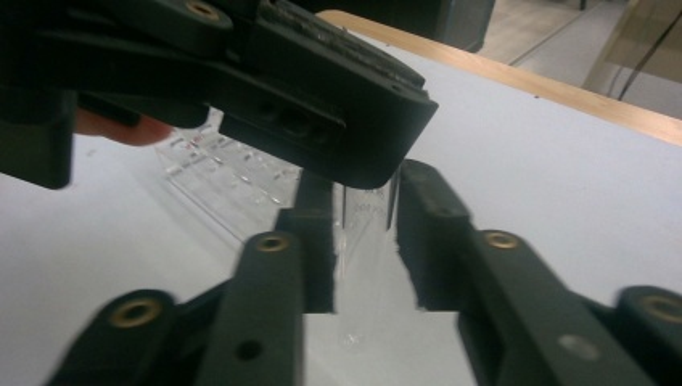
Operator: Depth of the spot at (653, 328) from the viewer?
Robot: 0.053 m
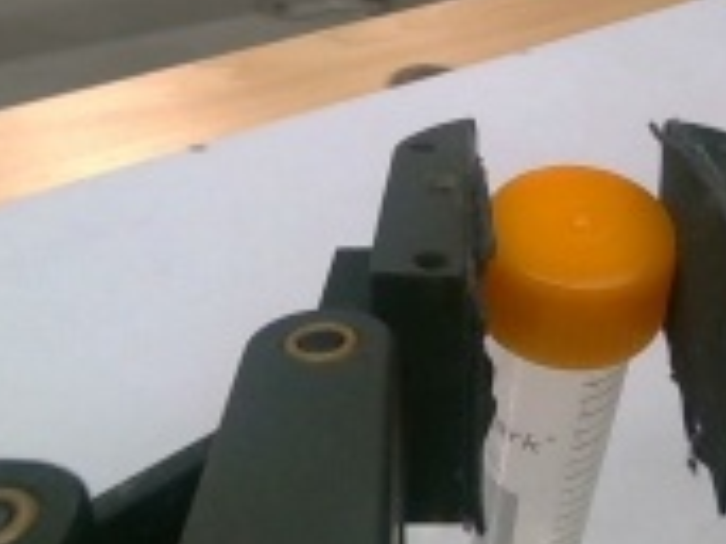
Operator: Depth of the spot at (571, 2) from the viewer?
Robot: 0.619 m
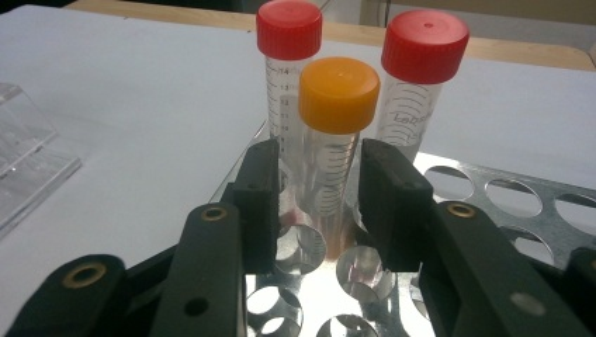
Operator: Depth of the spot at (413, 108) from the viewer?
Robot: 0.091 m
